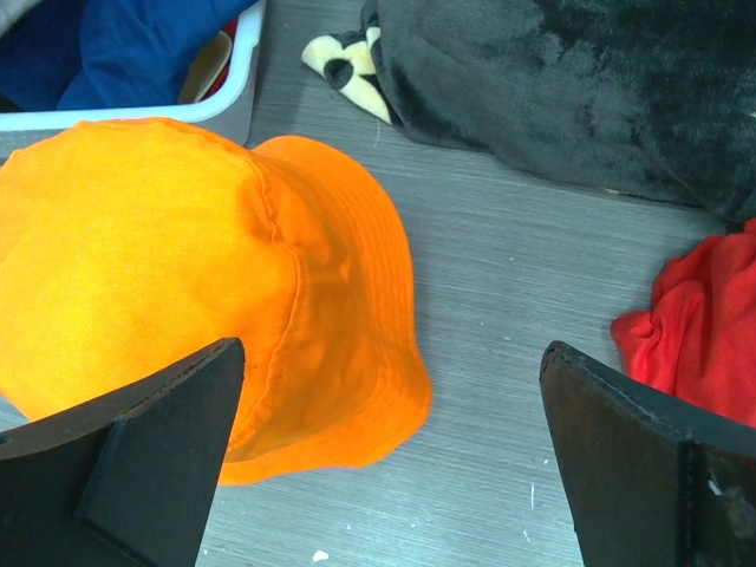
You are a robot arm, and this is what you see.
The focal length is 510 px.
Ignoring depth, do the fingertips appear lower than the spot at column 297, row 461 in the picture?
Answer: No.
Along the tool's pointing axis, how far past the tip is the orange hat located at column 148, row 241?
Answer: 4.5 cm.
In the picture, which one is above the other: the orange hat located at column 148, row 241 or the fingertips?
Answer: The orange hat located at column 148, row 241.
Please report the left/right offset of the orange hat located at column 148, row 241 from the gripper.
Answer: 8.4 cm to the left.
